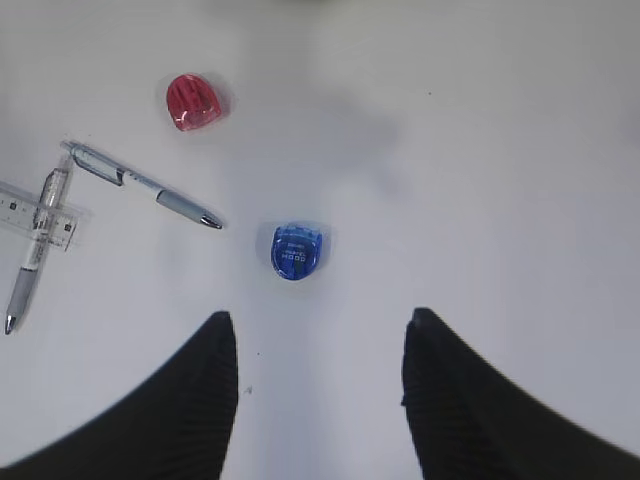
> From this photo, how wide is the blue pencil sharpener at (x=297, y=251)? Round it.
Somewhere near 4 centimetres.
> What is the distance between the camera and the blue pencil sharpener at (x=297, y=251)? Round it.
Around 37 centimetres.
